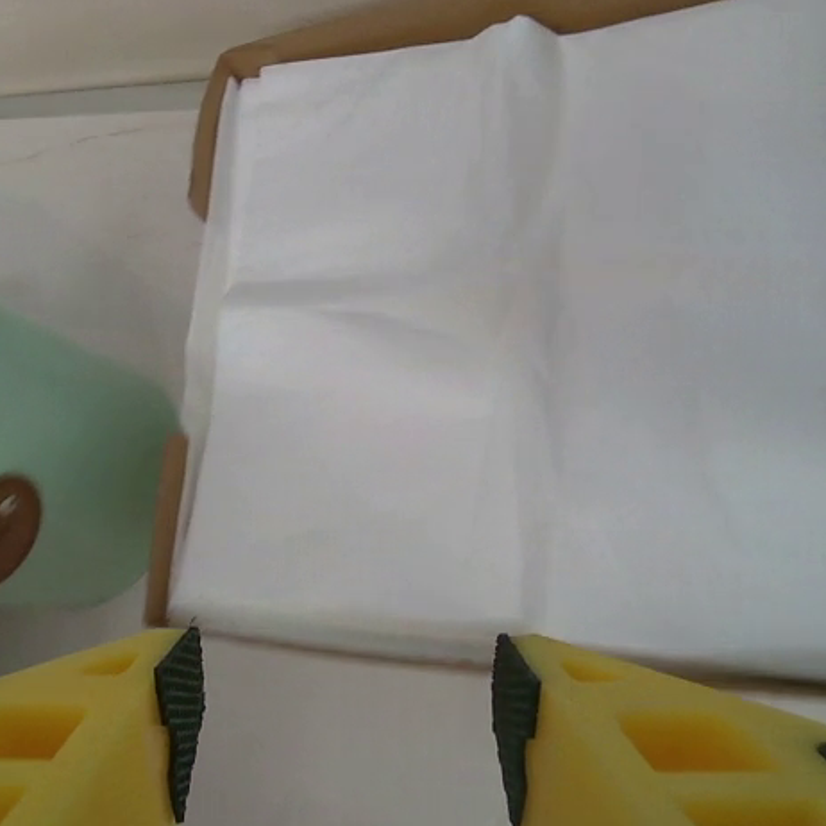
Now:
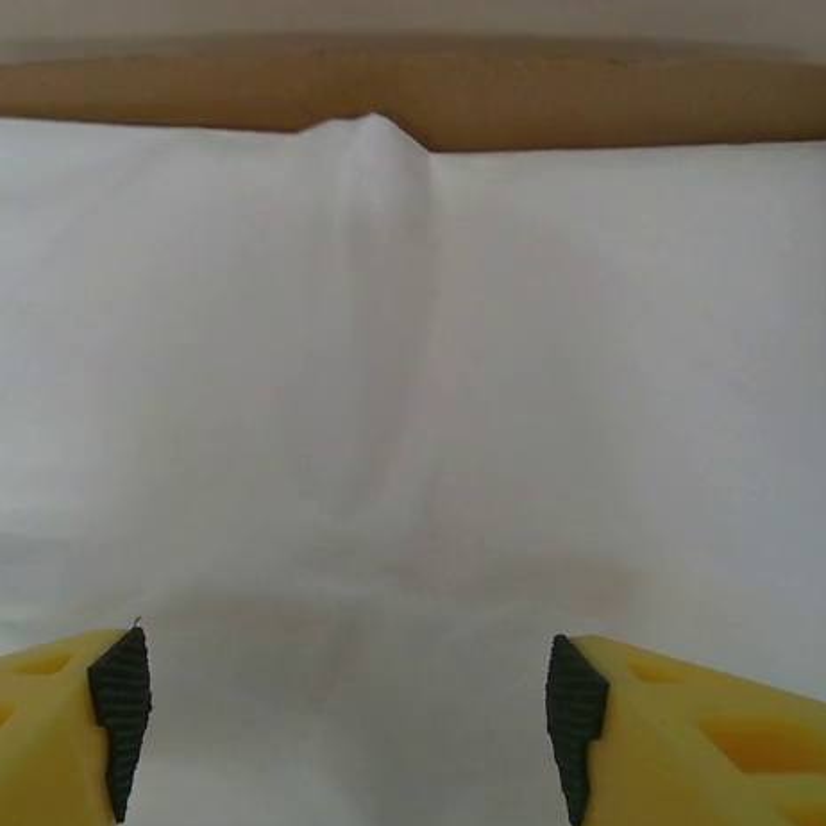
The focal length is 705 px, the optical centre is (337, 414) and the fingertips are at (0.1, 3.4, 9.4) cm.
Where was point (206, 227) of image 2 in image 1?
[419, 103]
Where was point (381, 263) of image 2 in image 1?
[527, 107]
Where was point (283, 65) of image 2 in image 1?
out of view
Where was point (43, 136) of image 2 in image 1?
[323, 67]
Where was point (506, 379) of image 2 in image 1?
[608, 165]
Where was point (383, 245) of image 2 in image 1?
[528, 99]
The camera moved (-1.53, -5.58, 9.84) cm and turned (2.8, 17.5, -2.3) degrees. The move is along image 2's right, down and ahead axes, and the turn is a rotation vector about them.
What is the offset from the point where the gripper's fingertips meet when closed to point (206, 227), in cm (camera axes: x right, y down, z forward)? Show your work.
Match in image 1: (419, 103)
Lens distortion: small
Corrected for the turn = (419, 103) rotated by (-2.8, -17.5, 2.3) degrees = (214, 140)
Shift in y = 140 - 227 = -87 px
Pixels from centre = 140 - 414 = -274 px
Depth = (focal length * move down - pixels from centre * move ahead) / shift = (705 * (-5.58) - (-274) * 9.84) / (-87) = (-3933.9 - (-2696.16)) / (-87) = -1237.74 / (-87) = 14.2 cm
Right of the camera = (x - centre x) * depth / focal length = (206 - 337) * 14.2 / 705 = -2.6 cm
Down from the camera = (y - centre y) * depth / focal length = (227 - 414) * 14.2 / 705 = -3.8 cm
From the fingertips = (right, down, depth) - fingertips = (-2.6, -3.8, 14.2) - (0.1, 3.4, 9.4) = (-2.7, -7.2, 4.8) cm
Is that point where the fingertips would close? no
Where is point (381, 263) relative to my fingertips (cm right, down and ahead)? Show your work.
Match in image 1: (527, 107)
Lens distortion: small
Corrected for the turn = (527, 107) rotated by (-2.8, -17.5, 2.3) degrees = (317, 161)
Shift in y = 161 - 263 = -102 px
Pixels from centre = 161 - 414 = -253 px
Depth = (focal length * move down - pixels from centre * move ahead) / shift = (705 * (-5.58) - (-253) * 9.84) / (-102) = (-3933.9 - (-2489.52)) / (-102) = -1444.38 / (-102) = 14.2 cm
Right of the camera = (x - centre x) * depth / focal length = (381 - 337) * 14.2 / 705 = 0.9 cm
Down from the camera = (y - centre y) * depth / focal length = (263 - 414) * 14.2 / 705 = -3.0 cm
From the fingertips = (right, down, depth) - fingertips = (0.9, -3.0, 14.2) - (0.1, 3.4, 9.4) = (0.8, -6.4, 4.8) cm
Is that point where the fingertips would close? no
